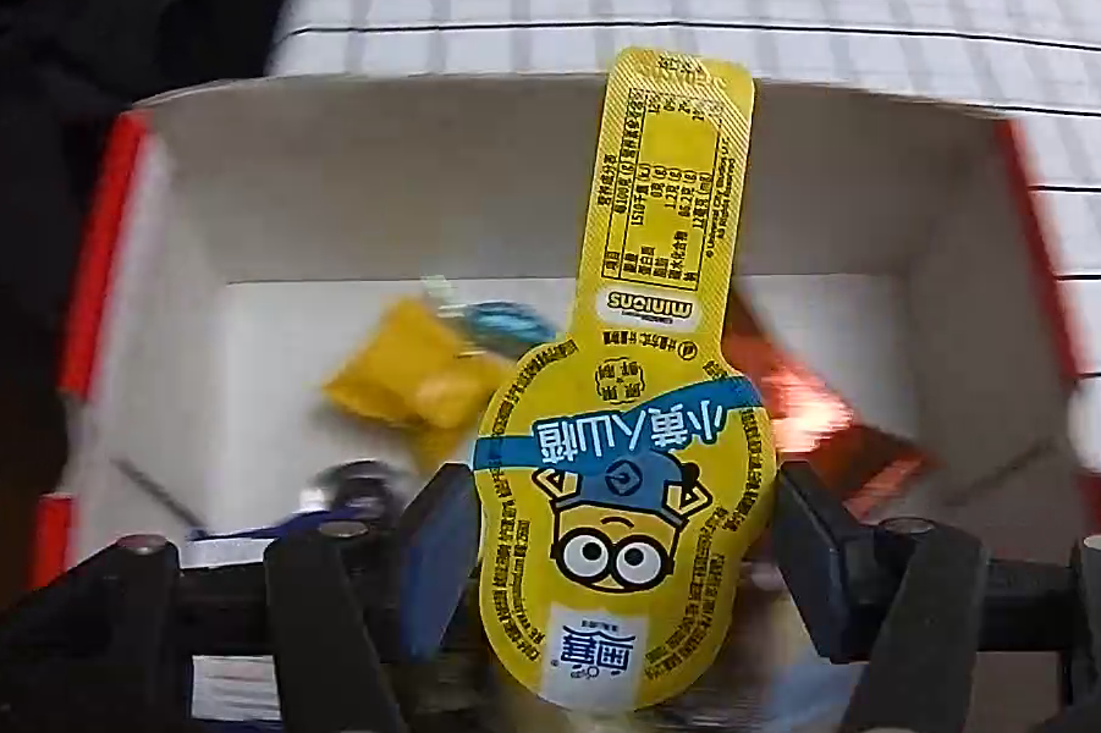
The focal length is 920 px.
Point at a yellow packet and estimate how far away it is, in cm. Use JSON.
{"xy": [623, 458], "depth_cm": 14.9}
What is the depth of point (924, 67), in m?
0.443
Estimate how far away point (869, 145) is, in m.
0.318
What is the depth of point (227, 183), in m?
0.305
